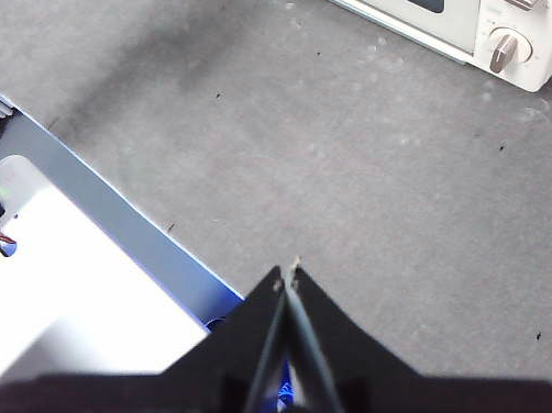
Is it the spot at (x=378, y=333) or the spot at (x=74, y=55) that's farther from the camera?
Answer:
the spot at (x=74, y=55)
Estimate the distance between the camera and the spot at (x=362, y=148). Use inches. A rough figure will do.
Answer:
~19 inches
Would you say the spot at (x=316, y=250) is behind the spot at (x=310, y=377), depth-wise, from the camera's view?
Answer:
yes
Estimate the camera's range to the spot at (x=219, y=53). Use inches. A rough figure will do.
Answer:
~23 inches
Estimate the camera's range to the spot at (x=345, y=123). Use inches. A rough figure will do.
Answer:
~20 inches
